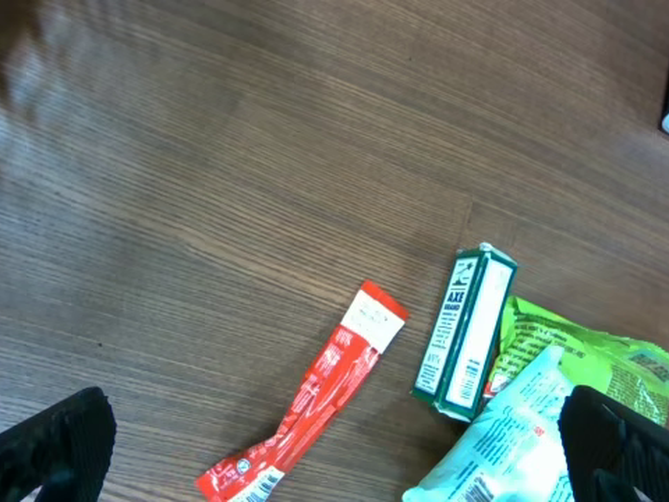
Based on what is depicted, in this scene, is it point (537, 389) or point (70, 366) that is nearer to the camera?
point (70, 366)

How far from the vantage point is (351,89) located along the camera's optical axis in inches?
11.38

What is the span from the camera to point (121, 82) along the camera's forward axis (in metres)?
0.25

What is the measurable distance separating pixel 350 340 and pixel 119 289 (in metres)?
0.13

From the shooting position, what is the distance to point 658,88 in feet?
1.18

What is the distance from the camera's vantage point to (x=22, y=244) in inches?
9.14

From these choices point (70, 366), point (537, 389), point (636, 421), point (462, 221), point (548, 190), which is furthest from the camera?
point (548, 190)

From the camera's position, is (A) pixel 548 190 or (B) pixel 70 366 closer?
(B) pixel 70 366

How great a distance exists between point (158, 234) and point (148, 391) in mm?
84

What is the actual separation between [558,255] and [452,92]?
0.14 meters

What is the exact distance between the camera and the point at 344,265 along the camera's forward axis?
275 mm

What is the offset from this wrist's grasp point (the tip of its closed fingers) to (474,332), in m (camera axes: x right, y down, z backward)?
(0.078, 0.012, -0.158)

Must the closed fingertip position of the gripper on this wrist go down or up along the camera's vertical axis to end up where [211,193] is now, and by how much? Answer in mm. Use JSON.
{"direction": "up", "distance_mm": 67}

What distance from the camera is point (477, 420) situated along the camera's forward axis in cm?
25.0

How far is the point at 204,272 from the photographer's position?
25.3 cm

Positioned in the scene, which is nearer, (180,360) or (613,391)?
(180,360)

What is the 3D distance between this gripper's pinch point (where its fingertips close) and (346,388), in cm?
16.3

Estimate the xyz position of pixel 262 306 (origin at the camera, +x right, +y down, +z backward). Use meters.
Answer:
(-0.041, 0.031, -0.259)

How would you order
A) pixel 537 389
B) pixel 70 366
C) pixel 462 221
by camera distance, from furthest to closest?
1. pixel 462 221
2. pixel 537 389
3. pixel 70 366

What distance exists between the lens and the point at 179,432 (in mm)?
241

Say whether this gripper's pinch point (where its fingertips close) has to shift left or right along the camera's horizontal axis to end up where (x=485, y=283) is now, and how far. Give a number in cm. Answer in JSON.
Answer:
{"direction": "right", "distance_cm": 8.6}

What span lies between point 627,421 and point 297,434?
0.635ft

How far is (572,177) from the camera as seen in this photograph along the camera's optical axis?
1.069 ft

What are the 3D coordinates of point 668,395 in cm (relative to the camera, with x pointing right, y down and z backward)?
(21.5, 9.3, -28.5)

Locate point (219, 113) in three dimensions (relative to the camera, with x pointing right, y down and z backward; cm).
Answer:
(-6.7, -8.0, -26.6)

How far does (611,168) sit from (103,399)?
14.38 inches
